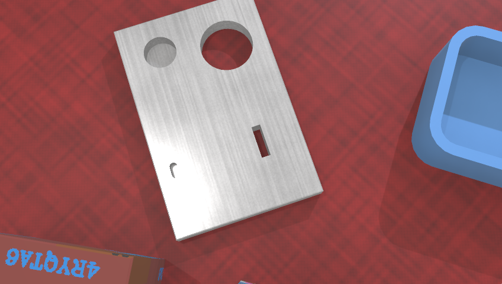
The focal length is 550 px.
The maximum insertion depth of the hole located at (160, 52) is 9 millimetres.
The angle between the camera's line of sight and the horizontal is 77 degrees.
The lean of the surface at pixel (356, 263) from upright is 90 degrees.
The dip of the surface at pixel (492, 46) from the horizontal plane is 90 degrees.
